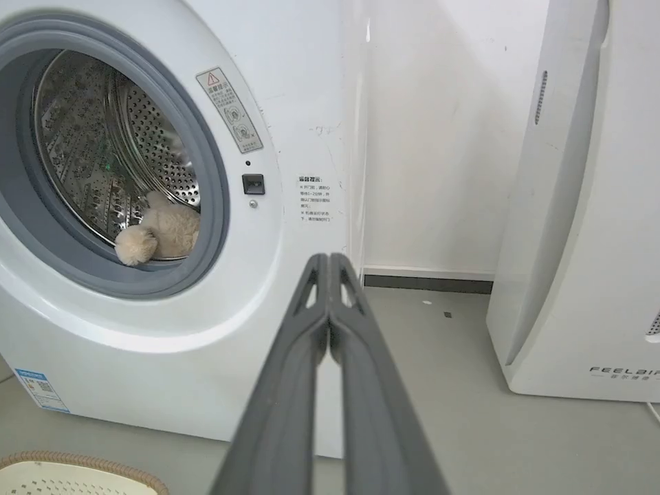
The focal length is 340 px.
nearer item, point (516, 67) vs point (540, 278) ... Point (540, 278)
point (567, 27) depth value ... 44.3 centimeters
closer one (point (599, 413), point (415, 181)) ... Point (599, 413)
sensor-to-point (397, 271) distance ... 94.8 centimeters
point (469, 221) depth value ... 84.0 centimeters
